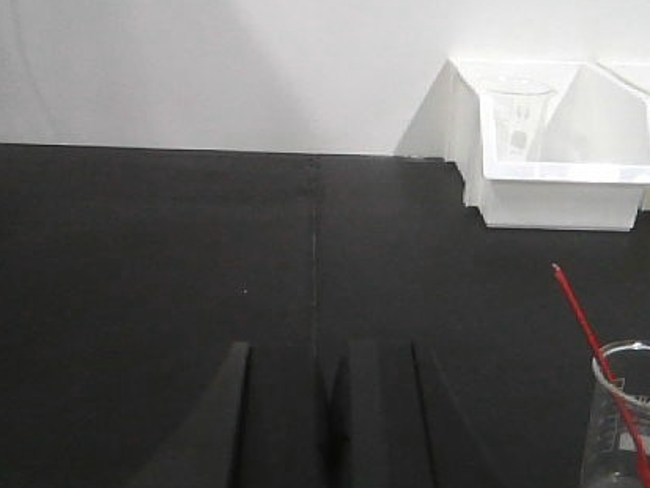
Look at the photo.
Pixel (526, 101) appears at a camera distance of 792 millimetres.
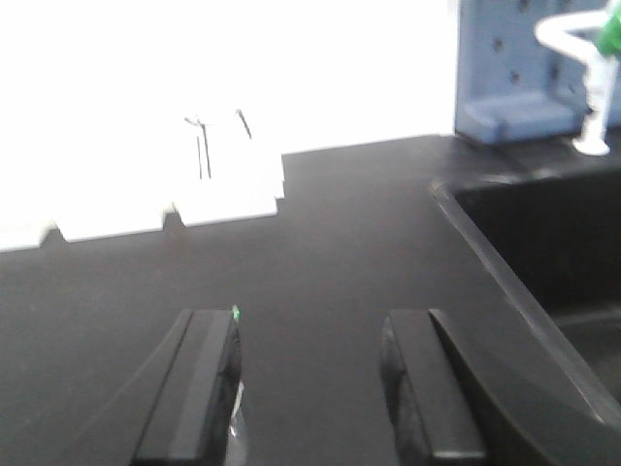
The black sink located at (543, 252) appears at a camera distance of 739 millimetres.
